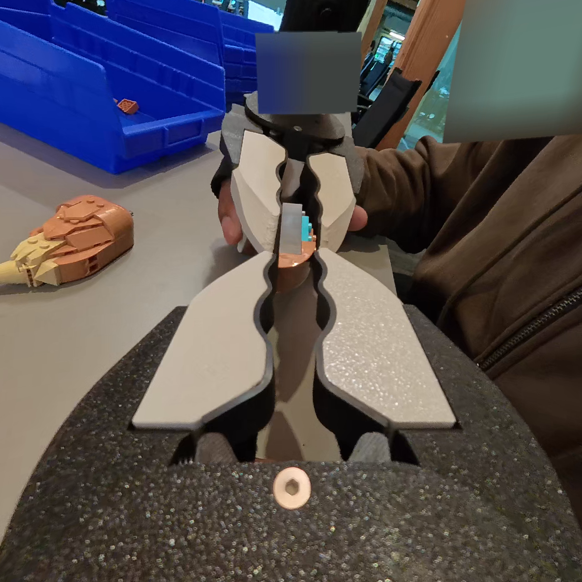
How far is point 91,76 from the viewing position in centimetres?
25.6

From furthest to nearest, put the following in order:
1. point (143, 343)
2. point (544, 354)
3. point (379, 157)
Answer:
point (379, 157) → point (544, 354) → point (143, 343)

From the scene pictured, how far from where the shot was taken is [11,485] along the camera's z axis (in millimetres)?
134

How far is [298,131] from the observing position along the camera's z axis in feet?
0.650

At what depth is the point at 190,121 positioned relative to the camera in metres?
0.371

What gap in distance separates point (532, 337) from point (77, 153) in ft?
1.417

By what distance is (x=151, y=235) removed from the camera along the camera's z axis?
0.274 meters

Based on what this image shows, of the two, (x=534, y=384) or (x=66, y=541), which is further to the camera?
(x=534, y=384)

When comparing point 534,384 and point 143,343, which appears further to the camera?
point 534,384

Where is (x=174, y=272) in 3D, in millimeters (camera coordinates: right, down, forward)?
(-93, -16, 251)

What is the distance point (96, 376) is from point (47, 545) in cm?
14.4

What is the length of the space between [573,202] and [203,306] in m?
0.237

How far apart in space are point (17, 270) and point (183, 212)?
0.154 meters

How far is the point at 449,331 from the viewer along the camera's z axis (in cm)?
27.5

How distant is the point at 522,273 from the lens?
213 mm

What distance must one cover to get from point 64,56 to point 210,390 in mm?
331

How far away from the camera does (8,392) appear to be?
0.157 metres

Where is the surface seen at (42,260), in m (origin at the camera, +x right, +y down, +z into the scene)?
(-0.155, -0.020, 0.196)

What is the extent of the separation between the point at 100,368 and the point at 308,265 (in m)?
0.134

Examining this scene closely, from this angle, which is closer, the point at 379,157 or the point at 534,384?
the point at 534,384

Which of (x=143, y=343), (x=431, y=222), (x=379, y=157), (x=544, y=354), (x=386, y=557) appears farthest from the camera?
(x=431, y=222)

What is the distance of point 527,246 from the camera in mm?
213

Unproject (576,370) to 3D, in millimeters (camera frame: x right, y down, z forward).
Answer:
(153, 42, 166)
